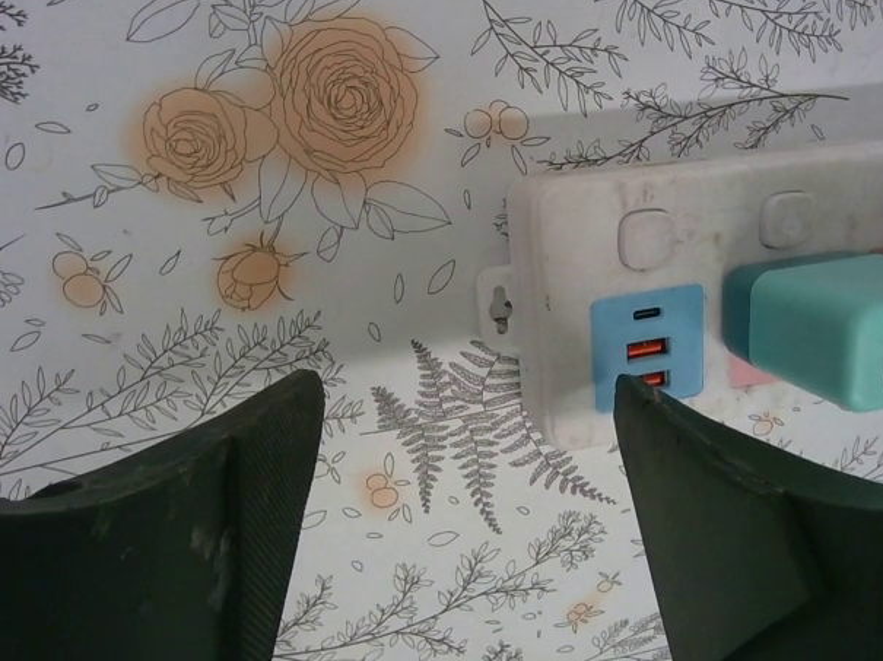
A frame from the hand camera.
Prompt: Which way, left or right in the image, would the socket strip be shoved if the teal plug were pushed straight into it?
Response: left

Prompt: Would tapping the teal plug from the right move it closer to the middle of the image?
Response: yes

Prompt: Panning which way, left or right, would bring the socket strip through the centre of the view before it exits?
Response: right

